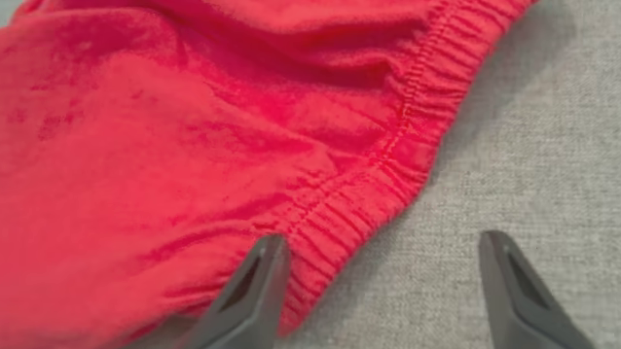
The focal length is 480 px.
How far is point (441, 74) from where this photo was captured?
0.437 ft

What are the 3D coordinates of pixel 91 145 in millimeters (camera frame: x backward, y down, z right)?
(-159, -9, -68)

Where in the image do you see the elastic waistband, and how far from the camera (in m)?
(424, 114), 0.135 m

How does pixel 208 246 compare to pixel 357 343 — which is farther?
pixel 208 246

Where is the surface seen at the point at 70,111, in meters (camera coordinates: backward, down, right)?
(-0.163, -0.020, -0.076)

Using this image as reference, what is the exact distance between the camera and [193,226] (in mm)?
134

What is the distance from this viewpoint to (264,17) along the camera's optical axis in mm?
144

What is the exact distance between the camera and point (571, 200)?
0.114 m

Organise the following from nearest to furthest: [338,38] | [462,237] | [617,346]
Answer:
[617,346], [462,237], [338,38]

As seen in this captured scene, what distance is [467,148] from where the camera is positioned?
13.3cm

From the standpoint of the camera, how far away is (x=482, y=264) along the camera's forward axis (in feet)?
0.316

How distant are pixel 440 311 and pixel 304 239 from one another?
3.9 cm

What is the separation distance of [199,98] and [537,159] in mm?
102

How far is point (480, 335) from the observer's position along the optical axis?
0.101 meters

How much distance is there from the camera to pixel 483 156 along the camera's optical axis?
0.427ft

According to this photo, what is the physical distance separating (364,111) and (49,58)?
0.102m

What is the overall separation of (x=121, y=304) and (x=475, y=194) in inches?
3.75

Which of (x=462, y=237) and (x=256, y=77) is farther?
(x=256, y=77)
